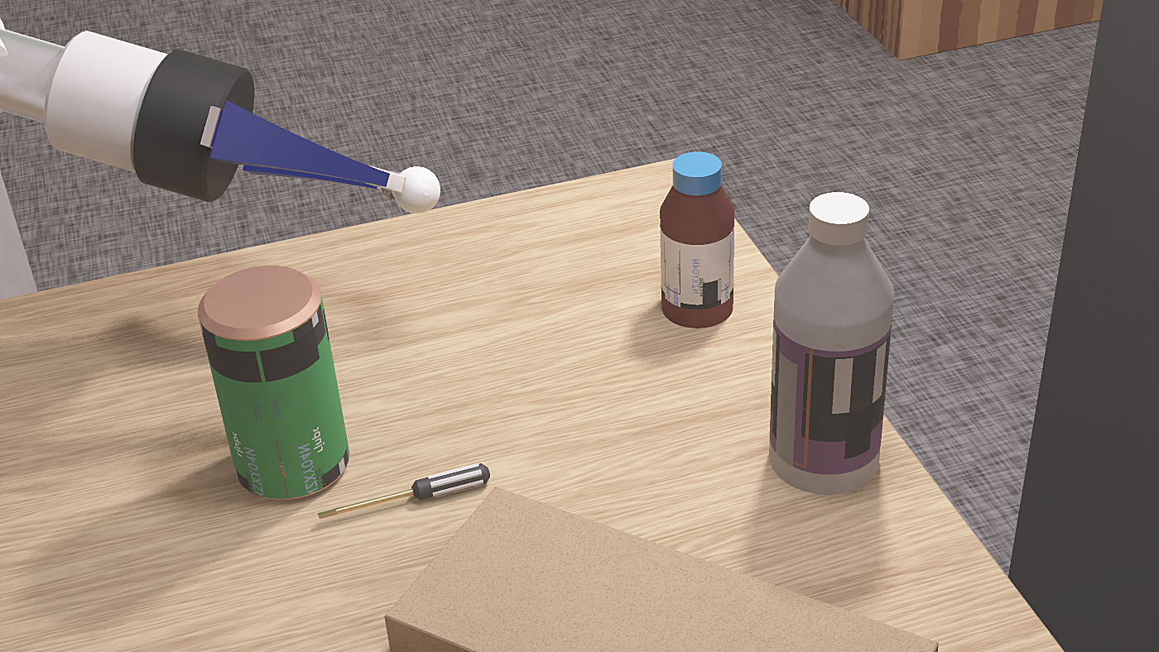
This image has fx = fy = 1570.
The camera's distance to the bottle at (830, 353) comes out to 815 millimeters.
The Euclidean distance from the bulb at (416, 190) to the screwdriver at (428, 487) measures 173 millimeters.
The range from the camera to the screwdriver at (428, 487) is 879 millimeters.
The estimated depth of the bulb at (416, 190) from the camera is 911 millimeters.
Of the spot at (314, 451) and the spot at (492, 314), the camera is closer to the spot at (314, 451).
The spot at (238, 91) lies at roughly 922 millimeters from the camera.
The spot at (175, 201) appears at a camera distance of 2371 millimeters.
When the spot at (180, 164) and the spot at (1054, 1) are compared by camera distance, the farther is the spot at (1054, 1).
